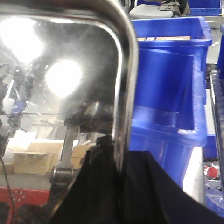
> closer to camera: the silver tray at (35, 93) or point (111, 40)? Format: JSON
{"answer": "point (111, 40)"}
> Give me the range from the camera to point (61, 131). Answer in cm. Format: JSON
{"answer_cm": 16.5}
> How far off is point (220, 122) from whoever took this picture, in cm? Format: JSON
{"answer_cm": 60.2}
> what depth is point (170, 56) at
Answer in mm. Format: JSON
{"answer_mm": 594}
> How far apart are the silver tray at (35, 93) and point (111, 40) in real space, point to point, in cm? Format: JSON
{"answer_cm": 6.8}
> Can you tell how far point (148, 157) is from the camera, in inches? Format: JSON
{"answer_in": 4.3}
